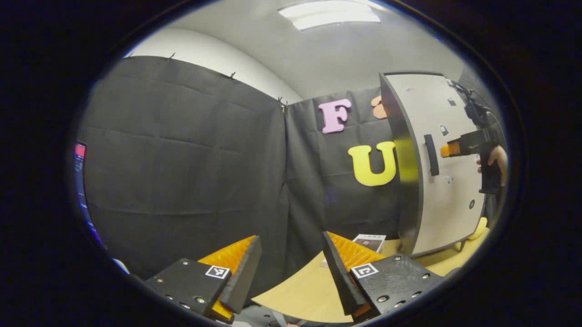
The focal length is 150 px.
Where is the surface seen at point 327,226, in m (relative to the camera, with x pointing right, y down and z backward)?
(0.285, 0.547, -1.013)

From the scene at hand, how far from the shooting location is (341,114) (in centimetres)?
111.0

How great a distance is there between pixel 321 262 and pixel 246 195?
65.4cm

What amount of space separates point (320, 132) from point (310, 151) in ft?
0.671

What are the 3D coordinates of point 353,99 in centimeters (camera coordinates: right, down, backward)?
(55.8, -65.5, -107.0)

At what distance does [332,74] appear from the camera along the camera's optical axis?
2053mm

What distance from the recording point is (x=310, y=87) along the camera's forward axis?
254.1cm

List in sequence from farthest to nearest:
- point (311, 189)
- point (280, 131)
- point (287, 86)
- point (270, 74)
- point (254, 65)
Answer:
1. point (287, 86)
2. point (270, 74)
3. point (254, 65)
4. point (280, 131)
5. point (311, 189)

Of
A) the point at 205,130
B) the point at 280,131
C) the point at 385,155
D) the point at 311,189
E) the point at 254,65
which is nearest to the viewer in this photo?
the point at 205,130

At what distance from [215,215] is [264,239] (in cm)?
42.6

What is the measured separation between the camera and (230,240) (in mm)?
682

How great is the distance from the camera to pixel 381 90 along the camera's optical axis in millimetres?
582

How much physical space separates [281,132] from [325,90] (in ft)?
6.788

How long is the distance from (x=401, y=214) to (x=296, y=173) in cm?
84.0

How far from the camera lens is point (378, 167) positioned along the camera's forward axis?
2.938 ft

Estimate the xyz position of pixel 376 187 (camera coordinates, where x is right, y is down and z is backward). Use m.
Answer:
(0.603, 0.180, -0.878)

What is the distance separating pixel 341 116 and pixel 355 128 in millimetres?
177

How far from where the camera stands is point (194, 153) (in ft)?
2.065

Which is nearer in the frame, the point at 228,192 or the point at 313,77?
the point at 228,192

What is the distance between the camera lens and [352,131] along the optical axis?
41.18 inches

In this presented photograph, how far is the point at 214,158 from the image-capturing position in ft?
2.401

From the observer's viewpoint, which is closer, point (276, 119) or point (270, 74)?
point (276, 119)

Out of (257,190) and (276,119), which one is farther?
(276,119)
